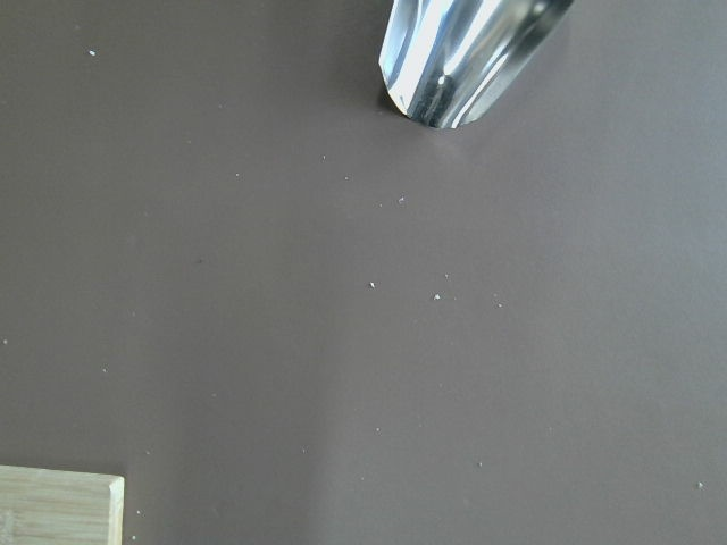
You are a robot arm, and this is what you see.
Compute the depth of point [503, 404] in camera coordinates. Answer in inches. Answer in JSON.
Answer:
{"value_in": 12.5}
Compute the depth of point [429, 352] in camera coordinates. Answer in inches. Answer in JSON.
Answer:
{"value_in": 12.5}
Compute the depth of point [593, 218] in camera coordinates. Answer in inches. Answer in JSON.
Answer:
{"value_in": 12.5}
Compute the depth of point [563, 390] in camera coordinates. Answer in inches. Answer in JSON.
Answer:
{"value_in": 12.4}
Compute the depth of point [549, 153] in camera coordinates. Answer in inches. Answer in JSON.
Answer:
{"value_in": 12.5}
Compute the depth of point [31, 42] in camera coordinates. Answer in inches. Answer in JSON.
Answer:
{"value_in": 12.9}
